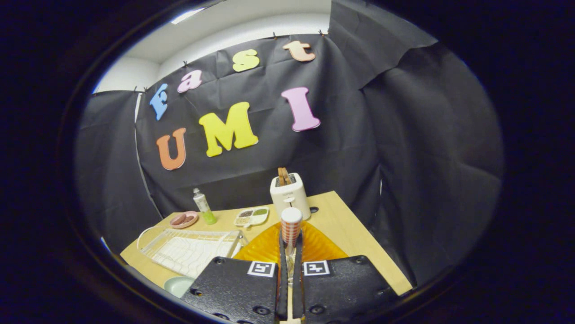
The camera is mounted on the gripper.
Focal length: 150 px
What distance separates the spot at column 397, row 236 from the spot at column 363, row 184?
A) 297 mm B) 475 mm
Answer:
B
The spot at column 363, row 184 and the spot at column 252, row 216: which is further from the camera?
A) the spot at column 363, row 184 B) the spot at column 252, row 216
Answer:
A
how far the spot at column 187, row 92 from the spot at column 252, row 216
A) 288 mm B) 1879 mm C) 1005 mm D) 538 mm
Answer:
C
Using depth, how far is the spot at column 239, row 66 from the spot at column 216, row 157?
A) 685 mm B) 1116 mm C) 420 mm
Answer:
A
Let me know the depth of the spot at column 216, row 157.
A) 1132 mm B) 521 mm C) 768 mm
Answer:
C
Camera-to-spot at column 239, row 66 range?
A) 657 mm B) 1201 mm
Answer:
A
